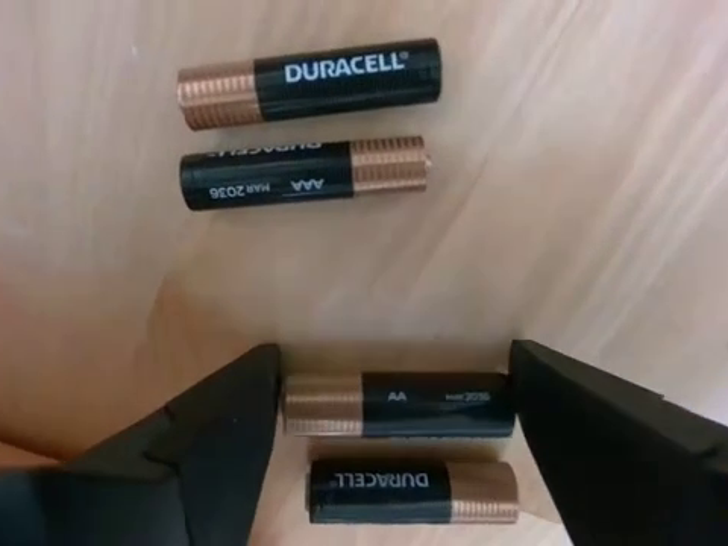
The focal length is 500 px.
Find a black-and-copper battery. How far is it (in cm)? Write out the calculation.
Pixel: (384, 75)
Edges: (179, 100), (440, 68)
Size in pixels = √((440 − 179)² + (100 − 68)²) = 263 px
Physical size ≈ 4.2 cm
Distance = focal length × physical size ÷ size in pixels = 500 × 4.2 ÷ 263 = 8.0 cm
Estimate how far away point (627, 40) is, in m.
0.082
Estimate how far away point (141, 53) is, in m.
0.082
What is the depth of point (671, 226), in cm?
9.5
